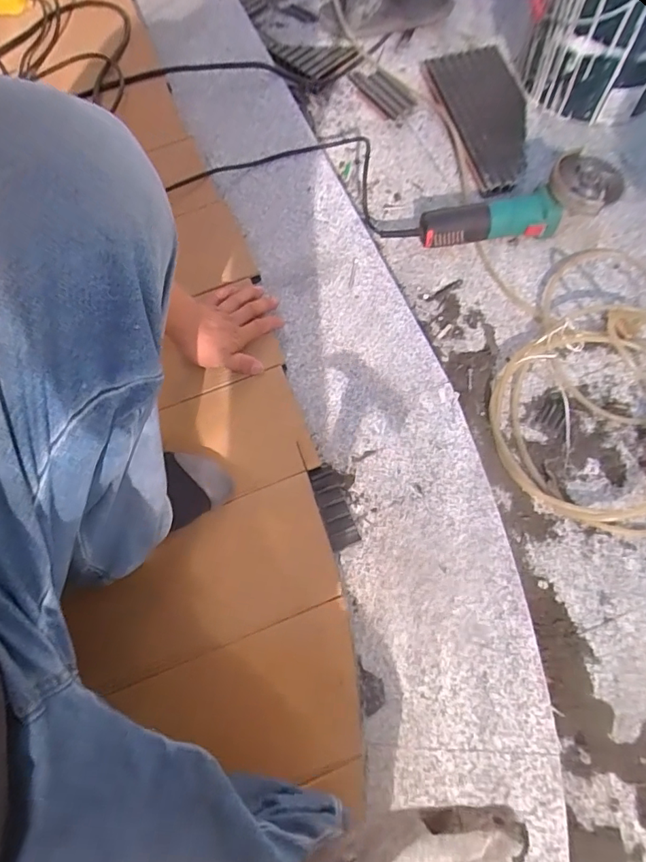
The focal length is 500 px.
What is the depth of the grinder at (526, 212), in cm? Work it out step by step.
Edge pixels: (424, 247), (615, 167)
Actual size ≈ 33.2 cm
Size in pixels = √((615 - 424)² + (247 - 167)²) = 207 px
Distance from the camera = focal length · actual size / size in pixels = 500 · 33.2 / 207 = 80.2 cm
